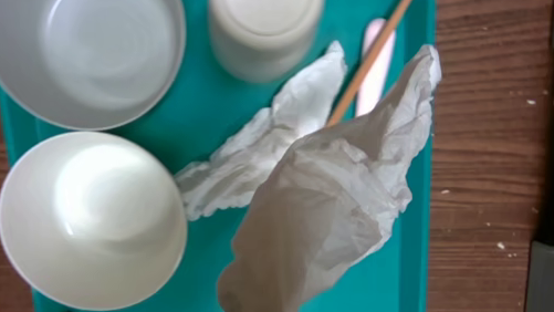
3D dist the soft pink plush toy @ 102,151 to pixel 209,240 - not visible
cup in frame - yes
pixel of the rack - not found
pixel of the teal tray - 411,273
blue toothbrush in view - no
